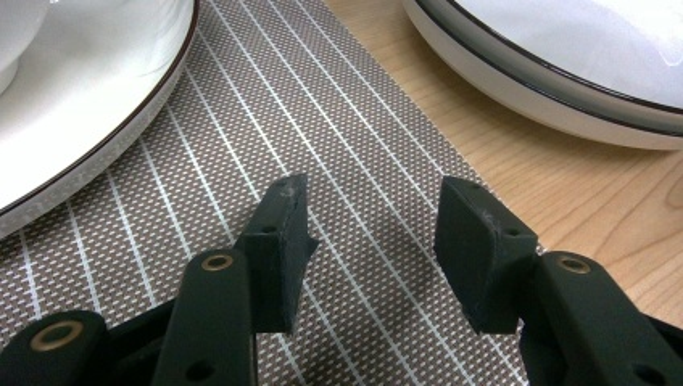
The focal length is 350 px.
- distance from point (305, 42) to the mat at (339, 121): 48 millimeters
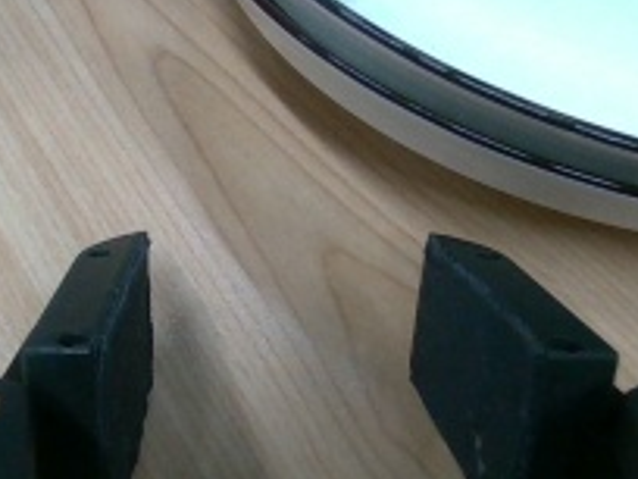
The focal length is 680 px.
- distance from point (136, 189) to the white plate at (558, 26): 89 millimeters
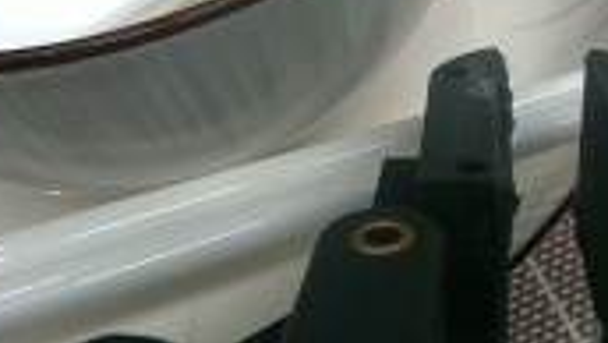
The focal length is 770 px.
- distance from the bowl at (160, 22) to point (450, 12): 95 millimeters
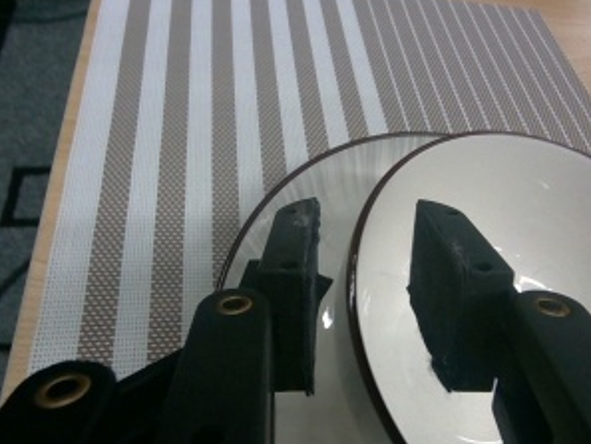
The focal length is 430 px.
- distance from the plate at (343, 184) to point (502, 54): 186 millimeters
